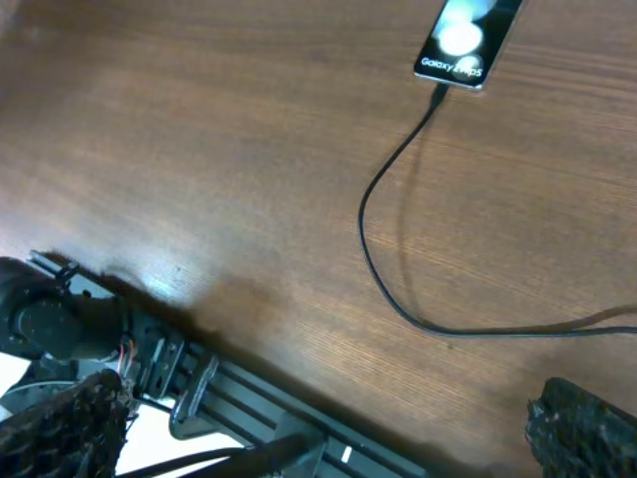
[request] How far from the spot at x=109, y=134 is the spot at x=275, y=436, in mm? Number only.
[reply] 454
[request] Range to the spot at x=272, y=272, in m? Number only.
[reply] 0.43
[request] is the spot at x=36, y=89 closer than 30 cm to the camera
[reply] nope
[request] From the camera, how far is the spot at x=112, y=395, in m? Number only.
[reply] 0.09
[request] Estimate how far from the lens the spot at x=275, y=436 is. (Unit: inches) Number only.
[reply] 14
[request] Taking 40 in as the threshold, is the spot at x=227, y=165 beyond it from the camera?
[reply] nope
